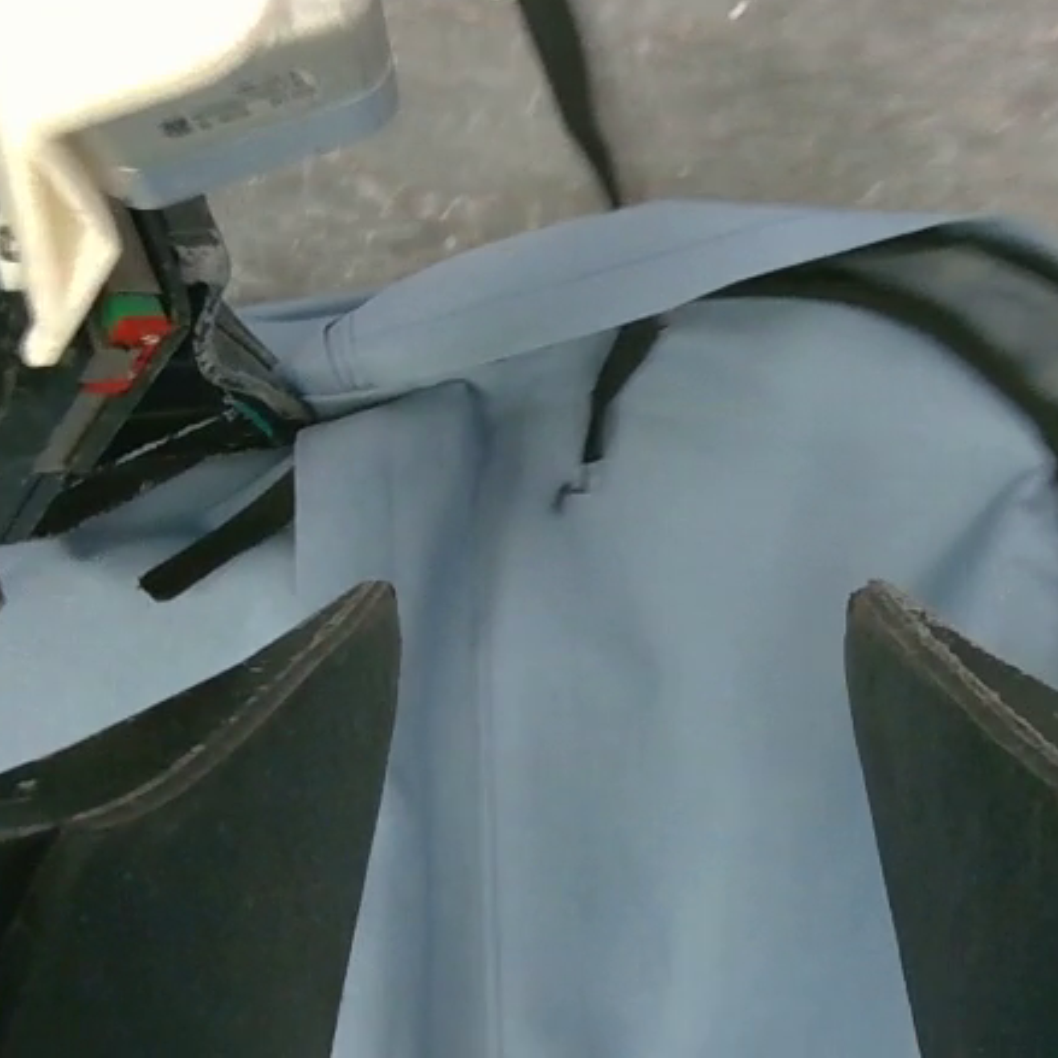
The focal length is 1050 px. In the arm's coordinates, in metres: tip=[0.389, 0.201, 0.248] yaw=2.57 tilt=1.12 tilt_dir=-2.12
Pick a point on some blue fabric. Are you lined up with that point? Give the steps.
Blue fabric: pixel (627, 902)
Going straight down, the gripper lands at: (650, 667)
Offset right in the image ≈ -0.006 m
Offset up in the image ≈ -0.063 m
Image right, in the arm's axes = (cos(yaw), sin(yaw)) = (cos(2.57), sin(2.57)) = (-0.841, 0.541)
Image up, in the arm's axes = (-sin(yaw), cos(yaw)) = (-0.541, -0.841)
Move = offset right · image right + offset up · image up = -0.006 · (-0.841, 0.541) + (-0.063) · (-0.541, -0.841) = (0.039, 0.050) m
Target = tip + move = (0.389, 0.201) + (0.039, 0.050) = (0.428, 0.251) m
Length of the move = √(0.039² + 0.050²) = 0.063 m
Lined up (within 0.02 m)? 0.063 ≥ 0.02, so no
